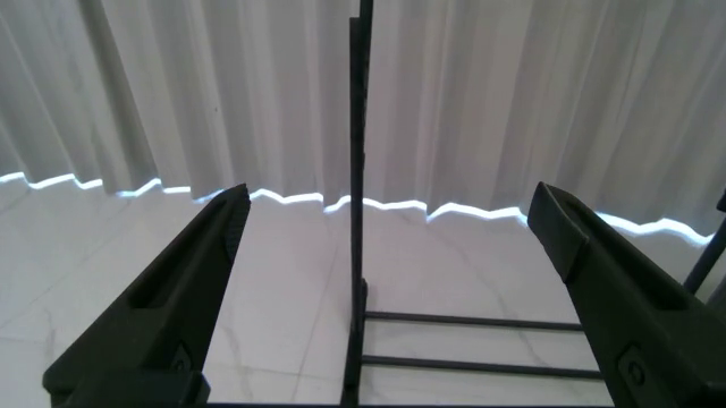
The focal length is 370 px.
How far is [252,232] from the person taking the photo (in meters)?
1.32

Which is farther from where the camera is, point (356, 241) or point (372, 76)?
point (372, 76)

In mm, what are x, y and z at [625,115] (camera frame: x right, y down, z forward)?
(875, -298, 1215)

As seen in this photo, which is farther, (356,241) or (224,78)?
(224,78)

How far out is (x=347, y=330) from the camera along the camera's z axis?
96.6 cm

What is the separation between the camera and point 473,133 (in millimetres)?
1334

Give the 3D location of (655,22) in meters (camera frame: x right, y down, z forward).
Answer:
(0.863, -0.539, 1.080)

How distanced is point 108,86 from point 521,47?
1450mm

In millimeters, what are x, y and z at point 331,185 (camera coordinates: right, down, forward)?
(-118, -78, 1470)

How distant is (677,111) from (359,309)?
4.045ft

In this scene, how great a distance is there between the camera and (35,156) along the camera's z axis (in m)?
1.57

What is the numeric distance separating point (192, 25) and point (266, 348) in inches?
42.49

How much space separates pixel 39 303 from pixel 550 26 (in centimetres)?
170.0

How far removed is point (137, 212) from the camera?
1414mm

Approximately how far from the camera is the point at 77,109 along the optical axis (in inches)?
55.10

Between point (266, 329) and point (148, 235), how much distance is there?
2.103 feet

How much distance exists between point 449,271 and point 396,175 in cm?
44.6

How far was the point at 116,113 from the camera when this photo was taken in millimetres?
1394

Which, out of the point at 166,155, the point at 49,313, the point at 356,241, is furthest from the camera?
the point at 166,155

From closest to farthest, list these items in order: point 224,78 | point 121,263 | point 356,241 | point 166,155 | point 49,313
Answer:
point 356,241 < point 49,313 < point 121,263 < point 224,78 < point 166,155

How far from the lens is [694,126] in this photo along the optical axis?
1.23 meters

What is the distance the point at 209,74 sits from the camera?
131.2 centimetres

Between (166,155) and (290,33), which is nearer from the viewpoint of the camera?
(290,33)
